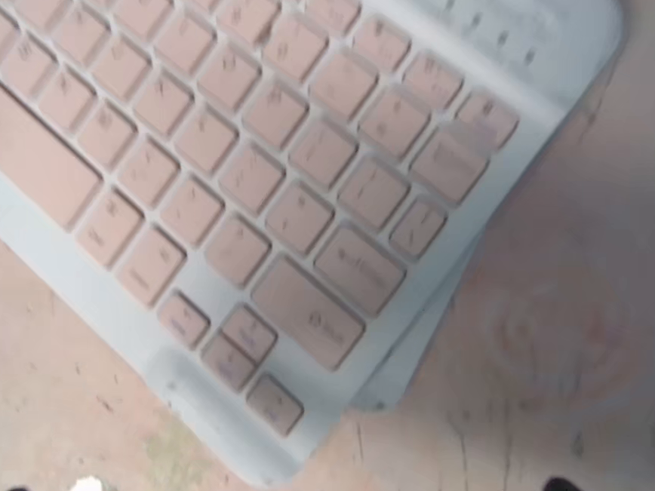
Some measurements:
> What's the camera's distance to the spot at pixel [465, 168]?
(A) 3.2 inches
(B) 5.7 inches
B
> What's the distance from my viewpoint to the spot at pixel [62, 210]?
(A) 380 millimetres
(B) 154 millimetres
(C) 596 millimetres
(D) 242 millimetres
B
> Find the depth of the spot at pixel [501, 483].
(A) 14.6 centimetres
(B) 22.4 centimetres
A
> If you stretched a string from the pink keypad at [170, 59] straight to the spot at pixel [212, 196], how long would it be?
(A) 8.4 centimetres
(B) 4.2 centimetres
B
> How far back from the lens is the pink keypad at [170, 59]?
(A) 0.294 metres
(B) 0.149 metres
B
